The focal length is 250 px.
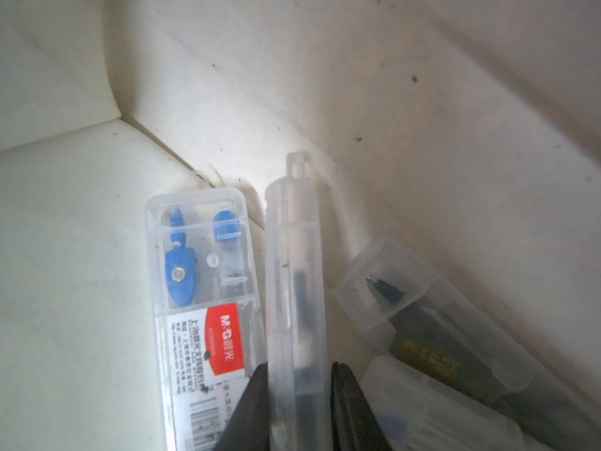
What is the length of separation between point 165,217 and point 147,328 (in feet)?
0.143

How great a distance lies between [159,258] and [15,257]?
5.5cm

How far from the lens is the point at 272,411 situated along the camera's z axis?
73mm

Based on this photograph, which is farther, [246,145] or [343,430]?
[246,145]

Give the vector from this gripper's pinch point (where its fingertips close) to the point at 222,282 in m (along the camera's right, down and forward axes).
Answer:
(-0.033, -0.031, 0.009)

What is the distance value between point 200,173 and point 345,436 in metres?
0.106

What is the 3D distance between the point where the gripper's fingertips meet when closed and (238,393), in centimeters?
2.5

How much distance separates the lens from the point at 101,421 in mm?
94

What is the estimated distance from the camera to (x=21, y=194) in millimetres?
102

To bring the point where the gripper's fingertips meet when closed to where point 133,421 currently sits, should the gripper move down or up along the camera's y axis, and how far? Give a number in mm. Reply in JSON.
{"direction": "down", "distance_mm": 19}

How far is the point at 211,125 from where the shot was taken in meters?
0.108

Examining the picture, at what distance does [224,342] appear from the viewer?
0.097 m

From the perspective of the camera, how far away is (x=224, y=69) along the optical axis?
0.096 metres

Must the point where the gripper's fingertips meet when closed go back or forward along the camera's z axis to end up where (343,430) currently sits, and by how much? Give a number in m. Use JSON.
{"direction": "back", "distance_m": 0.027}

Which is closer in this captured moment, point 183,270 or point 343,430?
point 343,430

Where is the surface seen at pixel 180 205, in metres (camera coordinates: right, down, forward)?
(-0.048, -0.007, 0.102)

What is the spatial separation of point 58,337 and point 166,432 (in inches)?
2.15

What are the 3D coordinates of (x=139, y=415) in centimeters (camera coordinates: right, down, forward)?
(-6.4, 7.0, 9.8)

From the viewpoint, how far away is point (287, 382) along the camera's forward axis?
7.6 centimetres

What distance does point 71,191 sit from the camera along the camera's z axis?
0.347 feet

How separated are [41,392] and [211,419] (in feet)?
0.211

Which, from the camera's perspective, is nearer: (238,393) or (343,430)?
(343,430)

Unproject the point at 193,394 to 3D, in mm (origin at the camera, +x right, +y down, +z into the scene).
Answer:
(-40, 58, 92)

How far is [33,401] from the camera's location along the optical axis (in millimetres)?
91
